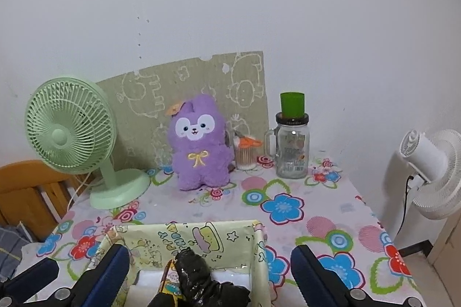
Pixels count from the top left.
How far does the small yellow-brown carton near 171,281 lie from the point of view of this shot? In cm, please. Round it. 25 cm
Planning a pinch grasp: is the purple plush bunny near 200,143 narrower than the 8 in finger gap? yes
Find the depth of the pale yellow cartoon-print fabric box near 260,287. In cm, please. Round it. 18 cm
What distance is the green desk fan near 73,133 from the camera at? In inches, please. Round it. 14 in
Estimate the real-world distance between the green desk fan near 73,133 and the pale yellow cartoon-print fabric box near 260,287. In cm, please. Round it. 39 cm
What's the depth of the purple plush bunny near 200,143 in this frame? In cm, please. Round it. 48 cm
